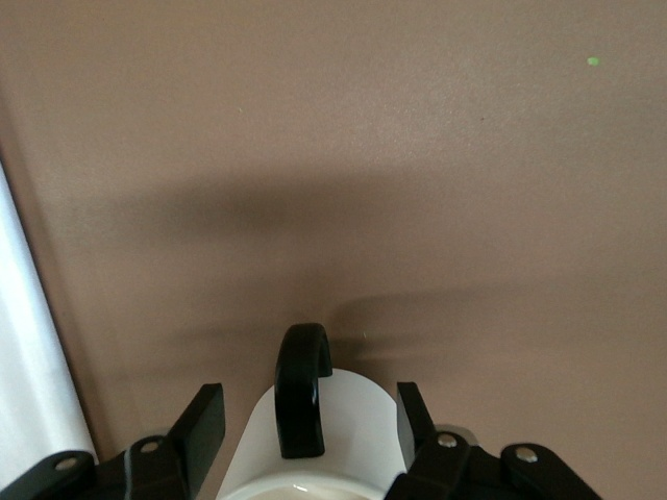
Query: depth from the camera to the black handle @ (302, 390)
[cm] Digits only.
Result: 14.7
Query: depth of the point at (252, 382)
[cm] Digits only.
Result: 22.1
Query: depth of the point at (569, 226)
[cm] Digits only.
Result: 19.3
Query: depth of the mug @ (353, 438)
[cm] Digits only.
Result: 17.0
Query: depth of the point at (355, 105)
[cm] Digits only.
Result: 18.8
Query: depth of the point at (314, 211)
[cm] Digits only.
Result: 20.0
